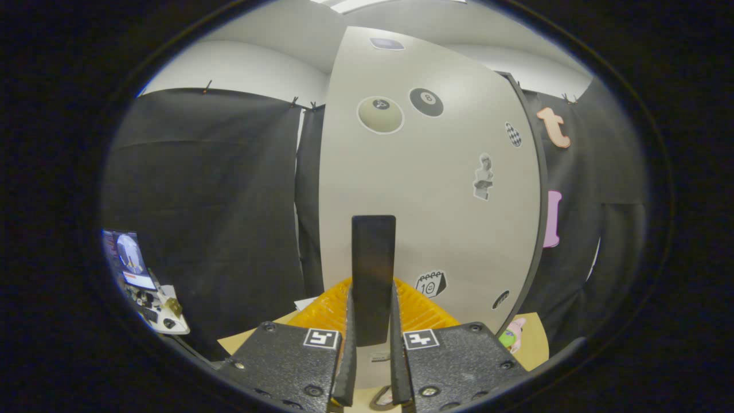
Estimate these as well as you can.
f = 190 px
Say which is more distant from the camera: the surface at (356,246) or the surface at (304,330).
the surface at (356,246)
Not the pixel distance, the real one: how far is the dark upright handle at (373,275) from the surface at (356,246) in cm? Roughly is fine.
3 cm
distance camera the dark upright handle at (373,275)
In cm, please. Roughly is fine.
12 cm
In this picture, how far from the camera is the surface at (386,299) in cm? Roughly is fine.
12 cm
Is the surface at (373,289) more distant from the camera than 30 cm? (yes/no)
no
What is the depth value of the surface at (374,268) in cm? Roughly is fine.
12 cm
